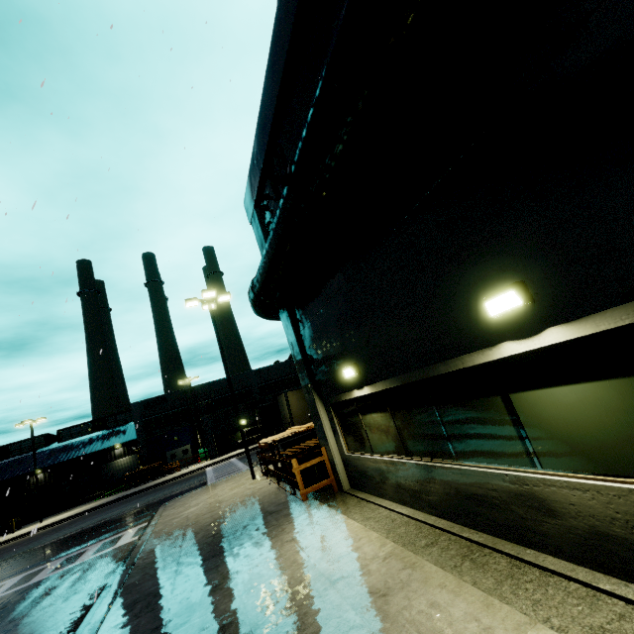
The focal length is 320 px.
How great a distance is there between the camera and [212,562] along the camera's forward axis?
7230mm

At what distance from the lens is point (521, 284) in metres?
3.58

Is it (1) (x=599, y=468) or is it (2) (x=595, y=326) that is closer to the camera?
(2) (x=595, y=326)

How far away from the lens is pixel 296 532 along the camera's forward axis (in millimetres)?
7289

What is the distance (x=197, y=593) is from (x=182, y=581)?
103cm

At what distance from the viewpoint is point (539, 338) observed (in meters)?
3.59

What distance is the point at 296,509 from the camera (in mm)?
8891

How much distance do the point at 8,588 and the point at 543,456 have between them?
18.6m

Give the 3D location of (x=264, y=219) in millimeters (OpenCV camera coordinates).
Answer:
(-1941, -3574, 11609)

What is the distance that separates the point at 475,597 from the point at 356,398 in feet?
15.5

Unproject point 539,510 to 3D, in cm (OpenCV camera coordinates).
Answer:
(282, 246, 402)

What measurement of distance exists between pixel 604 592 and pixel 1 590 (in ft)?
61.9

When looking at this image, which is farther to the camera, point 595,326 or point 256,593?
point 256,593

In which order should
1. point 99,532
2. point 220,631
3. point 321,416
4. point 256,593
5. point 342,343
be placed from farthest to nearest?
point 99,532
point 321,416
point 342,343
point 256,593
point 220,631

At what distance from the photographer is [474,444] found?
495 centimetres

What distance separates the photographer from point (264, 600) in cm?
502

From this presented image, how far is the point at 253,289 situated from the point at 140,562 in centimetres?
839

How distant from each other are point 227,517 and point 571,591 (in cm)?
975

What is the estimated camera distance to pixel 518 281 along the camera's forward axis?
359 centimetres

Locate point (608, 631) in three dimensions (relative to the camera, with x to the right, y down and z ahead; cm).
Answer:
(270, 291, 293)

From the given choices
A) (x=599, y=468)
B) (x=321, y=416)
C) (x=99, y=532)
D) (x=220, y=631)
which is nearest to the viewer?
(x=599, y=468)

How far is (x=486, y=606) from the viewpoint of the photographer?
347 centimetres

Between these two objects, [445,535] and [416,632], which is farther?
[445,535]
